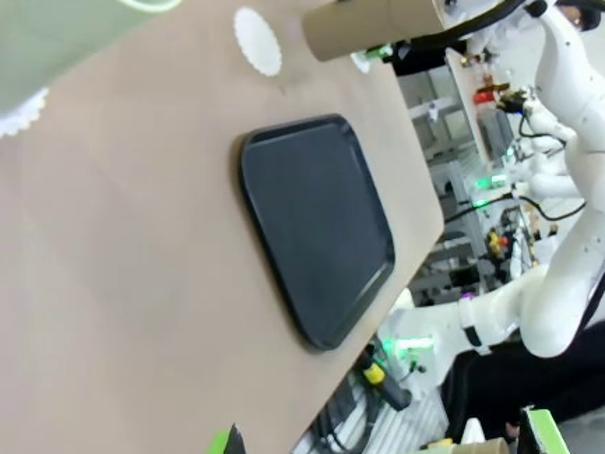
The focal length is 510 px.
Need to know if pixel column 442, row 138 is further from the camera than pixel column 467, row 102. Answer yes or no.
Yes
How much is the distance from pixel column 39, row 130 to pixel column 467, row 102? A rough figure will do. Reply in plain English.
It comes to 213 centimetres.
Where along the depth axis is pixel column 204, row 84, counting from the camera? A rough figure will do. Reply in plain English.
Depth: 51 centimetres.
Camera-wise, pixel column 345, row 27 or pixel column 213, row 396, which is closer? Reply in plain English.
Pixel column 213, row 396 is closer to the camera.
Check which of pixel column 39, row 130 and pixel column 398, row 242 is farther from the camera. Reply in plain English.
Probably pixel column 398, row 242.
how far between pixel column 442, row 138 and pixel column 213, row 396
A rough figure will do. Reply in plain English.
It comes to 308 centimetres.
